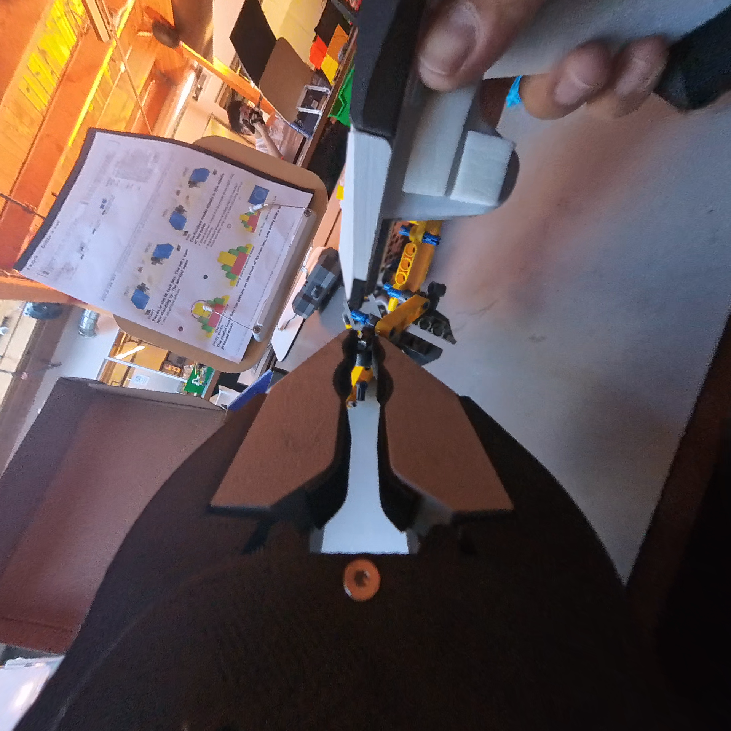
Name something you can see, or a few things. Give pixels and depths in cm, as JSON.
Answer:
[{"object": "printed sheet", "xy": [177, 245], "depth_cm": 46.6}]

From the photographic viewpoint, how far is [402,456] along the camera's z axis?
0.248ft

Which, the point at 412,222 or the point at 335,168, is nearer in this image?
the point at 412,222

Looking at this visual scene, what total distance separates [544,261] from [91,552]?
62.9cm

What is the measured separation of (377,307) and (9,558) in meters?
0.62

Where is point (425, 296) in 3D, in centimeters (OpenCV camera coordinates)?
(3.2, -3.6, 16.3)

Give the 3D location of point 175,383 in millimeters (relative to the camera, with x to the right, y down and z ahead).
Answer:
(-2994, 279, 4838)

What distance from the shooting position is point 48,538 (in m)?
0.43

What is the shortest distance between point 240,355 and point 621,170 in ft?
1.44

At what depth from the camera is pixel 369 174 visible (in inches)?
4.18

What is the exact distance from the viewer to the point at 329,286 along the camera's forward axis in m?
0.44

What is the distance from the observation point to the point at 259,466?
0.239 ft

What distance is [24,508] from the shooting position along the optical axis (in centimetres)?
43.2

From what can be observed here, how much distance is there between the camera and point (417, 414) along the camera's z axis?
8.8 cm

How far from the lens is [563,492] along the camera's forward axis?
6.7cm

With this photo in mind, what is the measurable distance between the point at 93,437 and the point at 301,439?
58.5cm

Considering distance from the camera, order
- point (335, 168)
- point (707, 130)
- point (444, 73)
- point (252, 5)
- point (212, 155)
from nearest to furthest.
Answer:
point (444, 73)
point (707, 130)
point (212, 155)
point (252, 5)
point (335, 168)

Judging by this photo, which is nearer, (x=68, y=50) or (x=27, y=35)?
(x=27, y=35)
